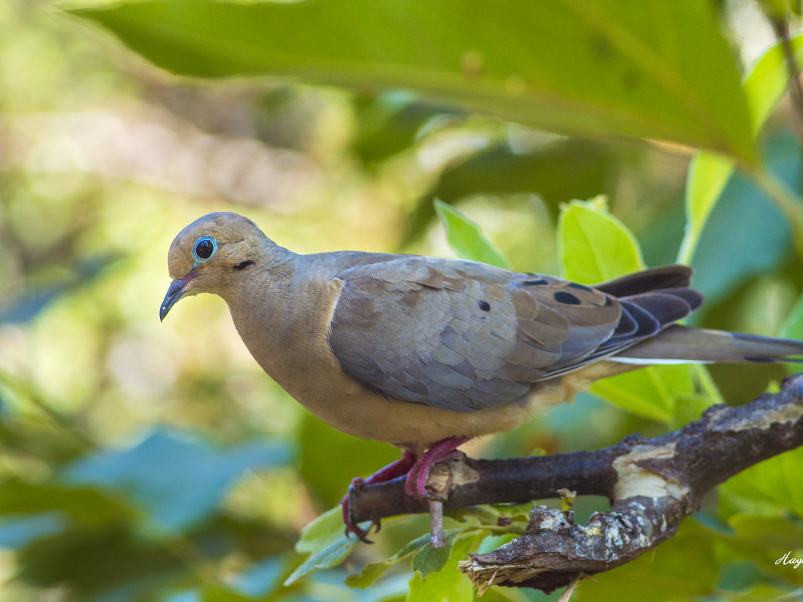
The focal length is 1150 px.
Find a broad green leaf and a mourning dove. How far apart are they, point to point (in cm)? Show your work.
Broad green leaf: at (178, 480), depth: about 67.4 cm
Mourning dove: at (443, 338), depth: about 49.4 cm
Gap in the image plane: about 18.0 cm
Depth gap = 67.4 - 49.4 = 18.0 cm
Straight-line distance = sqrt(gap in the image plane^2 + depth gap^2) = sqrt(18.0^2 + 18.0^2) = 25.5 cm
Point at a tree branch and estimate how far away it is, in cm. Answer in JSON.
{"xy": [635, 480], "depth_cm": 41.9}
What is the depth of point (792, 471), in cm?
44.8
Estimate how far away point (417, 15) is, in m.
0.380
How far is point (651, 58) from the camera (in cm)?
37.0
